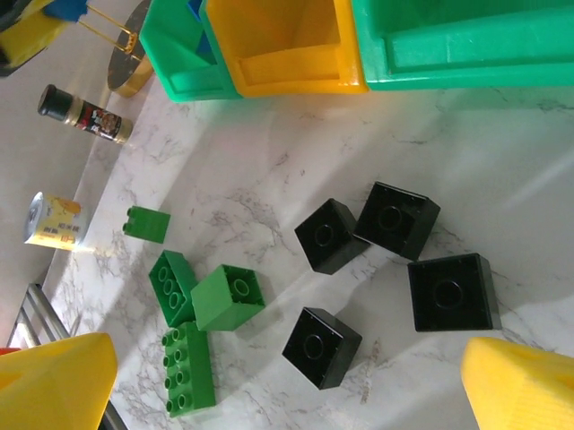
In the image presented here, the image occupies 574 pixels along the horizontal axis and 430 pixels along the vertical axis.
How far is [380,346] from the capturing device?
190 millimetres

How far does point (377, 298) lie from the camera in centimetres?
19.9

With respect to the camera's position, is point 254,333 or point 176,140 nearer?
point 254,333

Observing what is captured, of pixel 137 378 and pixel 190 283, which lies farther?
pixel 137 378

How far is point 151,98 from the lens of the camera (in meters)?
0.478

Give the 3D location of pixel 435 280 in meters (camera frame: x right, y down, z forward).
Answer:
(0.067, 0.029, 0.159)

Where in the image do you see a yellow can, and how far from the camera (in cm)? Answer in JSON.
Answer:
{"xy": [52, 224], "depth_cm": 48.4}

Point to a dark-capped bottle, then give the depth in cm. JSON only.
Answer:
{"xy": [85, 115], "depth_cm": 45.4}

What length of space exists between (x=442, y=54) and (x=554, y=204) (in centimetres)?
8.5

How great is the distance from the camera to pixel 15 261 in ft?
1.989

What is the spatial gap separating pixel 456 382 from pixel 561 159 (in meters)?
0.112

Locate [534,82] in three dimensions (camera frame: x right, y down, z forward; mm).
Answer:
(105, -57, 147)

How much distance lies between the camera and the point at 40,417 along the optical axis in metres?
0.068

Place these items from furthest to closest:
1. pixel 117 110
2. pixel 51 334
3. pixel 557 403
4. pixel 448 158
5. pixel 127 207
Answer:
pixel 117 110, pixel 51 334, pixel 127 207, pixel 448 158, pixel 557 403

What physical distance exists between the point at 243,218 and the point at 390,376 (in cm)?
16.3

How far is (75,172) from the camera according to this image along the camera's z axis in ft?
2.083

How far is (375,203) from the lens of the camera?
0.617 ft

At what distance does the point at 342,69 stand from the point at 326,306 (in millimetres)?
142

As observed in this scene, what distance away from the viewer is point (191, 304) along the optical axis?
0.278m
